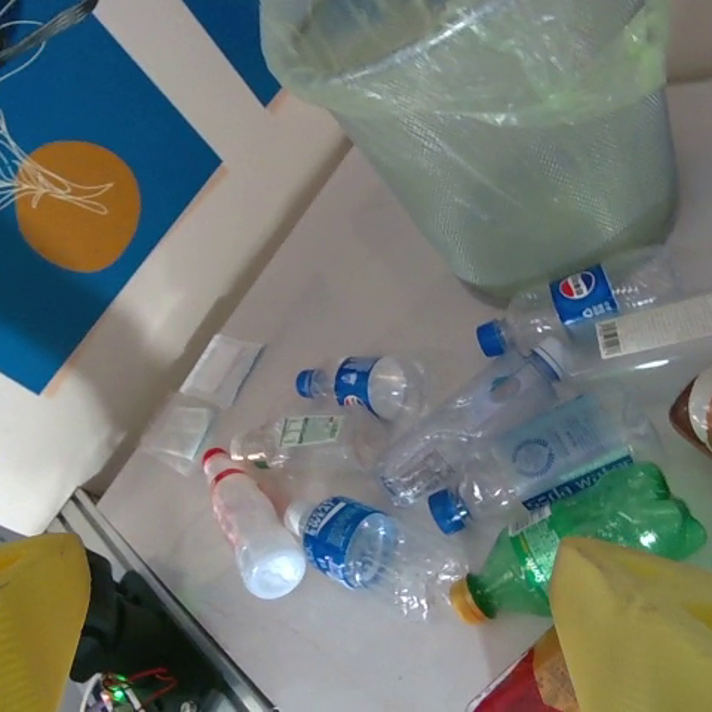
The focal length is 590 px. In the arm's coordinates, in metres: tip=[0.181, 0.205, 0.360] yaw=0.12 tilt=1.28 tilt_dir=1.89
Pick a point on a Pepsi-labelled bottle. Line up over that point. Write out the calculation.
Pepsi-labelled bottle: at (574, 297)
Where the gripper would land: below the image
Error right in the image ~ 0.055 m
Error up in the image ~ 0.304 m
Image right, in the arm's axes = (cos(yaw), sin(yaw)) = (cos(0.12), sin(0.12)) = (0.993, 0.120)
Image up, in the arm's axes = (-sin(yaw), cos(yaw)) = (-0.120, 0.993)
Move = error right * image right + error up * image up = 0.055 * (0.993, 0.120) + 0.304 * (-0.120, 0.993) = (0.018, 0.308) m
Goal = tip + move = (0.181, 0.205) + (0.018, 0.308) = (0.199, 0.513) m
Length of the move = sqrt(0.018**2 + 0.308**2) = 0.309 m
Lined up to begin with (within 0.02 m)? 0.309 >= 0.02, so no
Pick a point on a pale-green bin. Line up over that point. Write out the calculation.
Pale-green bin: at (508, 149)
Where the gripper would land: below the image
Error right in the image ~ 0.054 m
Error up in the image ~ 0.332 m
Image right, in the arm's axes = (cos(yaw), sin(yaw)) = (cos(0.12), sin(0.12)) = (0.993, 0.120)
Image up, in the arm's axes = (-sin(yaw), cos(yaw)) = (-0.120, 0.993)
Move = error right * image right + error up * image up = 0.054 * (0.993, 0.120) + 0.332 * (-0.120, 0.993) = (0.014, 0.336) m
Goal = tip + move = (0.181, 0.205) + (0.014, 0.336) = (0.195, 0.541) m
Length of the move = sqrt(0.014**2 + 0.336**2) = 0.336 m
Lined up to begin with (within 0.02 m)? 0.336 >= 0.02, so no
